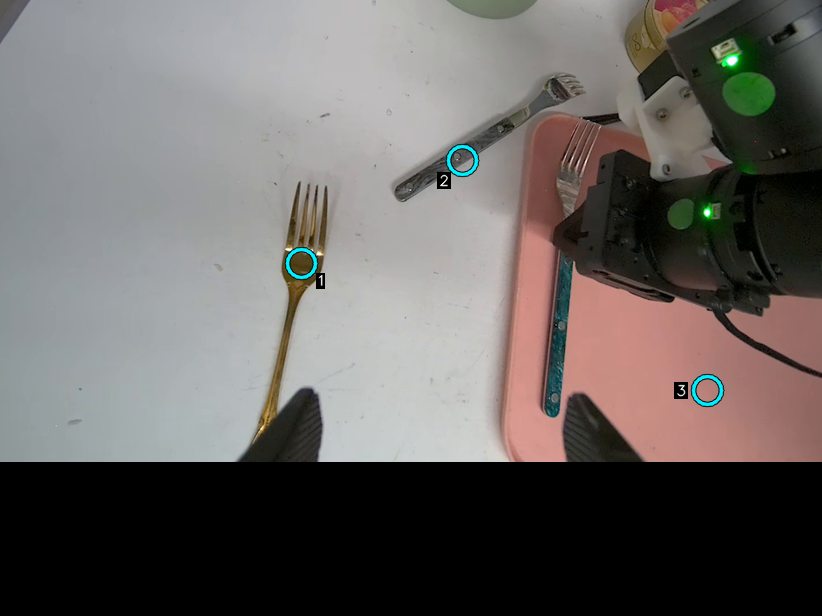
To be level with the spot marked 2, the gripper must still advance 226 millimetres.
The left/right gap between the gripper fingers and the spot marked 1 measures 100 millimetres to the left.
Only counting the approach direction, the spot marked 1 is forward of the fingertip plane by 155 millimetres.
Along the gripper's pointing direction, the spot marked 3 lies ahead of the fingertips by 142 millimetres.
